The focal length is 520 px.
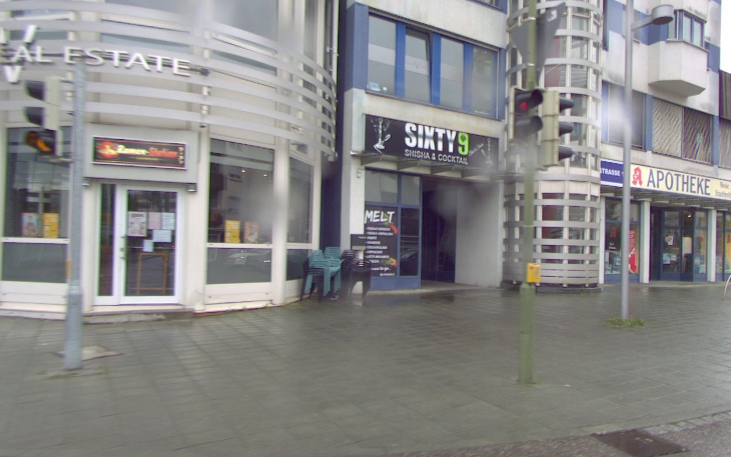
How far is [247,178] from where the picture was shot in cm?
1615

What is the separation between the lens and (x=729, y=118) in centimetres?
2228

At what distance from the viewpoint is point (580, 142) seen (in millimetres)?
16271

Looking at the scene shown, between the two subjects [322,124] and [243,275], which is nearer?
[243,275]

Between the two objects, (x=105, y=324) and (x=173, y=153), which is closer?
(x=105, y=324)

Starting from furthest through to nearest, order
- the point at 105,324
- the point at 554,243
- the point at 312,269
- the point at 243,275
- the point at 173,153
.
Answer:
the point at 554,243 > the point at 312,269 > the point at 243,275 > the point at 173,153 > the point at 105,324

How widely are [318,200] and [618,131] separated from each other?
1347cm

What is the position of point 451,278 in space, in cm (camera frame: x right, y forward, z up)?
(289, 1731, -162)

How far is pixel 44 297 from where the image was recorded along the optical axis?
9.53 m

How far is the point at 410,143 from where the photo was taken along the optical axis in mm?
13697

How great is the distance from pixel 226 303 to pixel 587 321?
675cm

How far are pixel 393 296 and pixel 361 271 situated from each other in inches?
47.8

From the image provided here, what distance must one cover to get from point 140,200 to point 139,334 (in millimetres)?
6748

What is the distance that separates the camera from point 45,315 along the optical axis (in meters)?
9.37

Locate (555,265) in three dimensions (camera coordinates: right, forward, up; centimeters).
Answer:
(522, 1404, -99)

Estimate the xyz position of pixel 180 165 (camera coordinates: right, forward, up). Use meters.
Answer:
(-3.27, 9.56, 1.08)

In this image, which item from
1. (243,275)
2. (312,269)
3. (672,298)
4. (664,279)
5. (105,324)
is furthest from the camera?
(664,279)

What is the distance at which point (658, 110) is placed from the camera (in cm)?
1964

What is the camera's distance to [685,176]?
65.4 feet

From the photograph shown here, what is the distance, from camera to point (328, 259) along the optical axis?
37.7 ft

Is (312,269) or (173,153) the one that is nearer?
(173,153)

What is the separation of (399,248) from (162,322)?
6579 millimetres

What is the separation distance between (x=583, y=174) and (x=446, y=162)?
381cm
